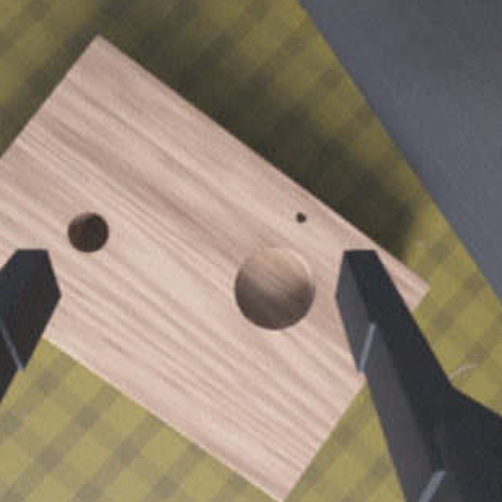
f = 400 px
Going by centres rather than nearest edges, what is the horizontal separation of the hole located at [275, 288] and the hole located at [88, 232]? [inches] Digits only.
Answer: 3.0
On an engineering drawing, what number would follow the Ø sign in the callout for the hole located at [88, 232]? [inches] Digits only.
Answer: 0.6
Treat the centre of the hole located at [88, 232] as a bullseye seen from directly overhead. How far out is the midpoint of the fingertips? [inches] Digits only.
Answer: 1.7
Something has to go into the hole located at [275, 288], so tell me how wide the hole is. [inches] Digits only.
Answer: 1.3
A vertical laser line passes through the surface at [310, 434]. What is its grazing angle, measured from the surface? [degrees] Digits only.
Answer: 90
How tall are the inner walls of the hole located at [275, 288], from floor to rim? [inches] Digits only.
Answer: 0.3
